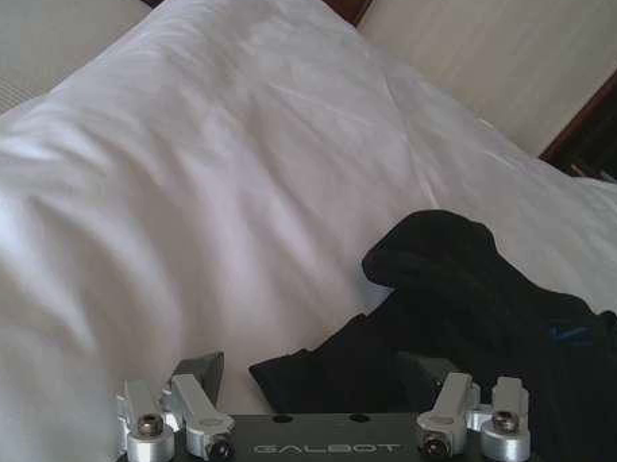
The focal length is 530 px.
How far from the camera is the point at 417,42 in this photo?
128.27 inches

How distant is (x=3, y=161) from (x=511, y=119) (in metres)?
3.627

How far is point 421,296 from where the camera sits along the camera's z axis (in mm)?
305

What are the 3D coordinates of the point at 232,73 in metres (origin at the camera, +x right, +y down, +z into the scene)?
(-0.076, -0.157, 0.533)

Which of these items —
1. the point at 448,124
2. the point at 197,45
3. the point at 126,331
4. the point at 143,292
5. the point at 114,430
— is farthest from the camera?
the point at 448,124

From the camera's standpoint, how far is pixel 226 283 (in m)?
0.248

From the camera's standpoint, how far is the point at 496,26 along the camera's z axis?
3.221 metres

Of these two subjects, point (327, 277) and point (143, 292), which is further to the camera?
point (327, 277)

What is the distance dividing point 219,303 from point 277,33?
2.123 ft

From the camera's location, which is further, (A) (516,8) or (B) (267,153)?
(A) (516,8)

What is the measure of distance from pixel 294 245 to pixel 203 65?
25.7cm

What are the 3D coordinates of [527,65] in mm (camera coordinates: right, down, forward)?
(1334, -1010, 3335)

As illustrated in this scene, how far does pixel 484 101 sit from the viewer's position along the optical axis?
3.444m

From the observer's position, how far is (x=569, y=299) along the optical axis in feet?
1.463

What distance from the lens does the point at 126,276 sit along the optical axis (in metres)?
0.210

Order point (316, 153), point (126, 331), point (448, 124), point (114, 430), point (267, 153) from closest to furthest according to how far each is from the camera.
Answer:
point (114, 430) < point (126, 331) < point (267, 153) < point (316, 153) < point (448, 124)

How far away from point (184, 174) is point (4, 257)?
132 mm

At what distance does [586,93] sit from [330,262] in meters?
3.662

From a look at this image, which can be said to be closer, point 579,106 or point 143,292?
point 143,292

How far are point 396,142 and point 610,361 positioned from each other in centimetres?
30.4

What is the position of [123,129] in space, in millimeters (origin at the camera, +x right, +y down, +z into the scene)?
(-108, -60, 308)

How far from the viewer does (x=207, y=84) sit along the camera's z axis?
17.44 inches

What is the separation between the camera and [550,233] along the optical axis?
0.705 m
